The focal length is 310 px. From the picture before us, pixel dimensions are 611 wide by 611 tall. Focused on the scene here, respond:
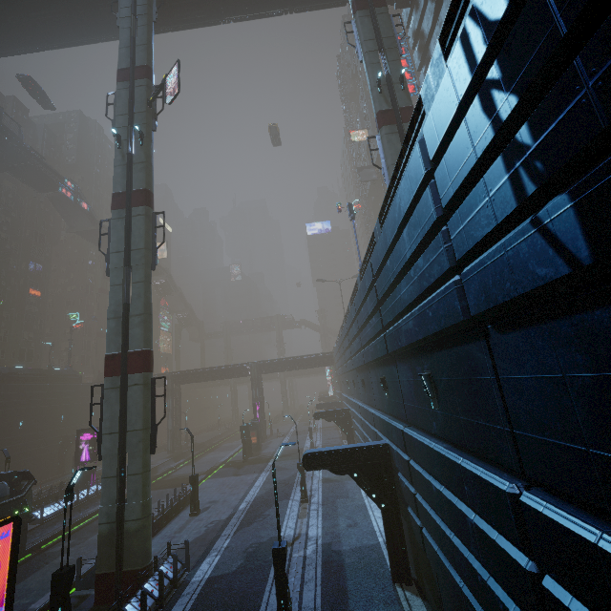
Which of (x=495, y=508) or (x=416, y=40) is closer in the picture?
(x=495, y=508)

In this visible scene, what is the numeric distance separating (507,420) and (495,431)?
46 cm

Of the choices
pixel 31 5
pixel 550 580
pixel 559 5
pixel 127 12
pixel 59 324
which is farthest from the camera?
pixel 59 324

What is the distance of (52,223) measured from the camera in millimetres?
59594

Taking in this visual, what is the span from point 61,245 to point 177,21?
5810 cm

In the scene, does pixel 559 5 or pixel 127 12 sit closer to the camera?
pixel 559 5

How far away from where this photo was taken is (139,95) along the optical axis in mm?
18672

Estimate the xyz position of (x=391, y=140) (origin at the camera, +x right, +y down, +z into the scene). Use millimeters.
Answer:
(4795, -9139, 16953)

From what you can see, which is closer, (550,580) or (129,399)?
(550,580)

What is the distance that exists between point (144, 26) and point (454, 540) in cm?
3052

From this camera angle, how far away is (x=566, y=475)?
3.48m

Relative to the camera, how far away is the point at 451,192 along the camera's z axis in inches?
190

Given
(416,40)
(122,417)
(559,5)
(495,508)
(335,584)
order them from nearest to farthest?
(559,5), (495,508), (335,584), (122,417), (416,40)

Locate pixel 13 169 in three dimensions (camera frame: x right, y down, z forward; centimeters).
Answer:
(-3959, -1847, 4147)

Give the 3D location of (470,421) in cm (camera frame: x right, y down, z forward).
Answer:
(304, 214, 564)

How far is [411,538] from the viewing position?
1159cm

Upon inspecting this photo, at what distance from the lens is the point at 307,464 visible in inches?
496

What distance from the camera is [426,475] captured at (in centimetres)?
814

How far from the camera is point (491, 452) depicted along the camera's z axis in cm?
505

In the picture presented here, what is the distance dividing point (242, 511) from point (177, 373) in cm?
3245

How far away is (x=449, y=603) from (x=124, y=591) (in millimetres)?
12444

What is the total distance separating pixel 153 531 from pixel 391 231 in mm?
21784

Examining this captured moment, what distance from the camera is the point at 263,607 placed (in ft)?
36.7
